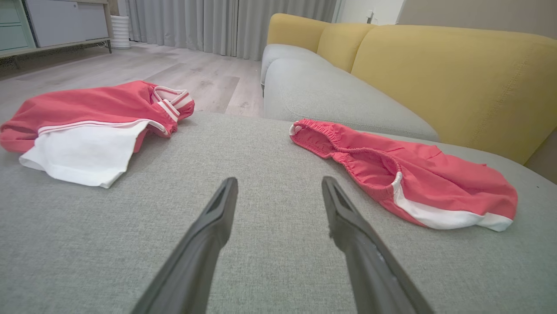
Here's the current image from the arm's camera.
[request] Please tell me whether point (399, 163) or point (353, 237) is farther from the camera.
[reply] Point (399, 163)
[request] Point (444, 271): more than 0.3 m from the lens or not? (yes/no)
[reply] No
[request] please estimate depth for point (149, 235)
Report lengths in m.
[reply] 0.178 m
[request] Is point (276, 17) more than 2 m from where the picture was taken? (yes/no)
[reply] Yes
